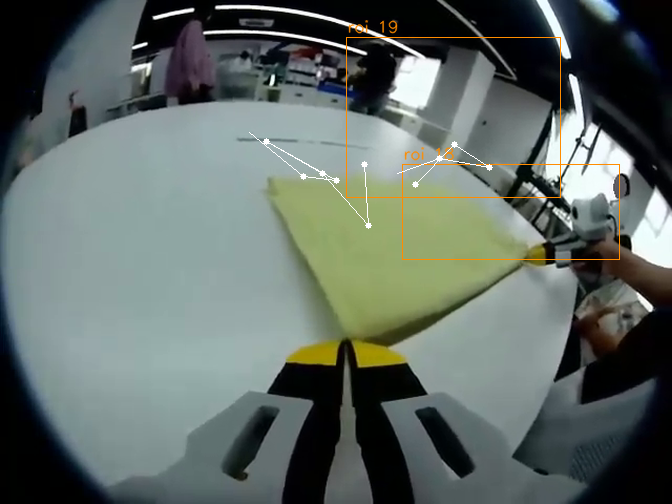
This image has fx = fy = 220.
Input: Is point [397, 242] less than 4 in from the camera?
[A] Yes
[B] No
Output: B
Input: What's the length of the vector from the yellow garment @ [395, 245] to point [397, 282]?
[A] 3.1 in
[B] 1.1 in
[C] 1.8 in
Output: C
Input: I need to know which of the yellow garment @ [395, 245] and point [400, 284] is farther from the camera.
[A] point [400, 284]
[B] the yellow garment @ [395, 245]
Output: B
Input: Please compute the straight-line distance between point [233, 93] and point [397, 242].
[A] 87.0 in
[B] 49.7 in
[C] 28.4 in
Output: A
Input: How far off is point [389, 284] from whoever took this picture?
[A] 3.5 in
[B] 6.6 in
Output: B
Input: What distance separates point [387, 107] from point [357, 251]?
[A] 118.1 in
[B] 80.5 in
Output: A
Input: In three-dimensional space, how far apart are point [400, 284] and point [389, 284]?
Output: 0.4 in.
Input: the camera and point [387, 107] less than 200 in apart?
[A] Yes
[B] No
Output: A
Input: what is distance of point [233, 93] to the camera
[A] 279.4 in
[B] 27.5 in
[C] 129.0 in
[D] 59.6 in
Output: D
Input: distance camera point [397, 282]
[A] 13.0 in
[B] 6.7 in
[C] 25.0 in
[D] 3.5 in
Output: B
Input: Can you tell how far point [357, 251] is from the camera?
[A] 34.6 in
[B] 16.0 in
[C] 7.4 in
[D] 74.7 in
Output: C
